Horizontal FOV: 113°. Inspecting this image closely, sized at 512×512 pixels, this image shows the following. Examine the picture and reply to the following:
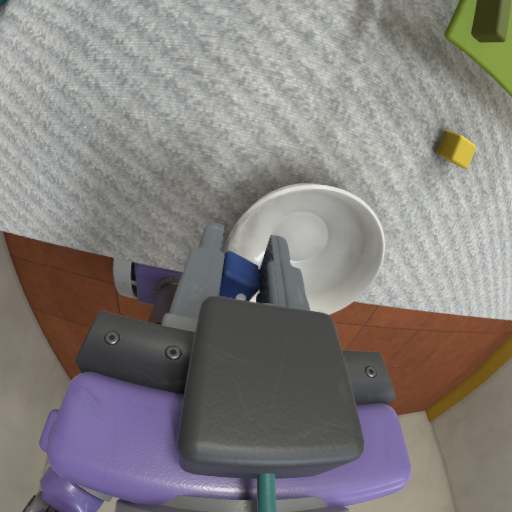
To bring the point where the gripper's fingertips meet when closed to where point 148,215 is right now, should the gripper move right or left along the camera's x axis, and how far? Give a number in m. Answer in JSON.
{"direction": "left", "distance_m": 0.084}

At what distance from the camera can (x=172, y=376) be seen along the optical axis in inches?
2.29

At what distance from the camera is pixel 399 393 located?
2.331m

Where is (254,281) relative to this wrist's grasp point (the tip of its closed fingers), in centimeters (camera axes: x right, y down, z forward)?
(0.7, 1.9, -1.1)

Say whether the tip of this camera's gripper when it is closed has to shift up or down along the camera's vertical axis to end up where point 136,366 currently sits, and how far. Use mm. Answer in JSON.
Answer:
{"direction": "down", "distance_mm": 32}

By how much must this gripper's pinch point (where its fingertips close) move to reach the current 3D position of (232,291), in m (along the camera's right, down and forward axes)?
(-0.005, 0.024, -0.012)

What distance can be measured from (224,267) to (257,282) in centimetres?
2.1

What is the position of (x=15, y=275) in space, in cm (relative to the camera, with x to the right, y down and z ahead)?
(-171.2, 13.9, 128.6)

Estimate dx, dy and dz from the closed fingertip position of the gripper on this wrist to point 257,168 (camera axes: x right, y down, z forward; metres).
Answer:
(0.009, -0.061, 0.030)

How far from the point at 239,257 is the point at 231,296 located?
0.024 metres

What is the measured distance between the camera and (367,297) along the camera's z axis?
267 millimetres

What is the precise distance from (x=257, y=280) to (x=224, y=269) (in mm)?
21

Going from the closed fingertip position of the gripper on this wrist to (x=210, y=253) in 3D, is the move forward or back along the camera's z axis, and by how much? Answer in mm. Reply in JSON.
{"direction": "back", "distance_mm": 37}

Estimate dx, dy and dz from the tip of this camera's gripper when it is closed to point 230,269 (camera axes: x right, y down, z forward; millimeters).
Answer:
(-6, 12, -16)

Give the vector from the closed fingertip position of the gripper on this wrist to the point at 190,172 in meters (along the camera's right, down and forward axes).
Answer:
(-0.042, -0.060, 0.030)

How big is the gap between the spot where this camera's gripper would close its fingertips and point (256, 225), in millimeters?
47

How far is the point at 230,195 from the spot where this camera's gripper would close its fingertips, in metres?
0.061

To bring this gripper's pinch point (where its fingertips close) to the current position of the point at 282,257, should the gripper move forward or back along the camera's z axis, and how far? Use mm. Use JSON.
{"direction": "back", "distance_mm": 24}

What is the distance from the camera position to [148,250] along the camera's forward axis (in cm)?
22.9

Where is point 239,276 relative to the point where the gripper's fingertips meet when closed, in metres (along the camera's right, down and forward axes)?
(-0.001, 0.016, -0.015)
